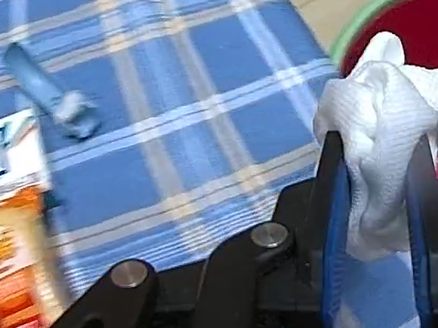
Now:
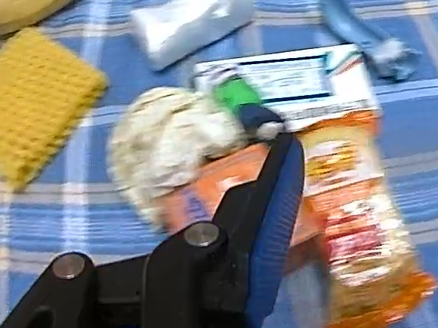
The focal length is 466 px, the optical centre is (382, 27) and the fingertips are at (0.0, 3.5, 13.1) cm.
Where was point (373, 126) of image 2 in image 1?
[37, 203]
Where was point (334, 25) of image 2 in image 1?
[27, 84]
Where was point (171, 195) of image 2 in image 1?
out of view
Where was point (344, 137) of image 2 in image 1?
[5, 222]
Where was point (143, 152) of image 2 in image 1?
out of view
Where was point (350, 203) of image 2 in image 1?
[15, 294]
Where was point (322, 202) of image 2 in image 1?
out of view
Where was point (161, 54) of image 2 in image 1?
out of view
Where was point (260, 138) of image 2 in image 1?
out of view
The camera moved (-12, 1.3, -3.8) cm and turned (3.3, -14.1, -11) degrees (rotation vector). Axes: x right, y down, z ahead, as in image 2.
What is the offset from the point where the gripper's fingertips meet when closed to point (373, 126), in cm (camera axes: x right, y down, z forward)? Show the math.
Same point in image 1: (37, 203)
Lens distortion: too large to triangulate
Depth by eye: about 22.0 cm
Right of the camera = (x - centre x) * depth / focal length = (373 - 382) * 22.0 / 466 = -0.4 cm
Down from the camera = (y - centre y) * depth / focal length = (126 - 27) * 22.0 / 466 = 4.7 cm
From the fingertips = (right, down, depth) - fingertips = (-0.4, 4.7, 22.0) - (0.0, 3.5, 13.1) = (-0.4, 1.2, 8.9) cm
Is that point where the fingertips would close? no
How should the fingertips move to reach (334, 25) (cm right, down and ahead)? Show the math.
Same point in image 1: (27, 84)
Lens distortion: too large to triangulate
Depth by eye: about 28.1 cm
Right of the camera = (x - centre x) * depth / focal length = (334 - 382) * 28.1 / 466 = -2.9 cm
Down from the camera = (y - centre y) * depth / focal length = (25 - 27) * 28.1 / 466 = -0.1 cm
From the fingertips = (right, down, depth) - fingertips = (-2.9, -0.1, 28.1) - (0.0, 3.5, 13.1) = (-2.9, -3.6, 15.0) cm
Is that point where the fingertips would close? no
